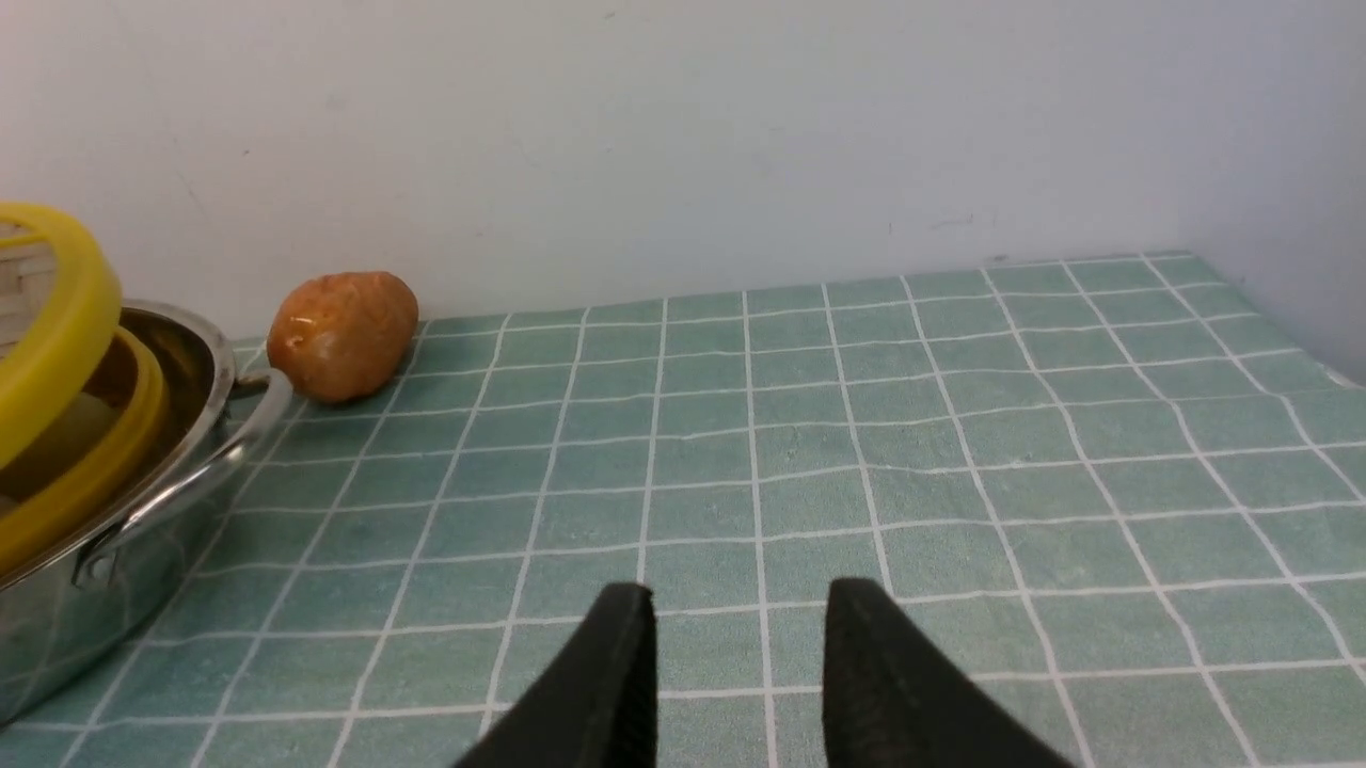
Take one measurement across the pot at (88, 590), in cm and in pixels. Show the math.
True size: about 16.3 cm
Edge pixels: (50, 693), (218, 330)
Size in pixels = sqrt((218 - 50)^2 + (693 - 330)^2) = 400 px
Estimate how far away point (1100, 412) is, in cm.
44.7
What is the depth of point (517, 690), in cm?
33.9
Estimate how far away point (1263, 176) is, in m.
0.555
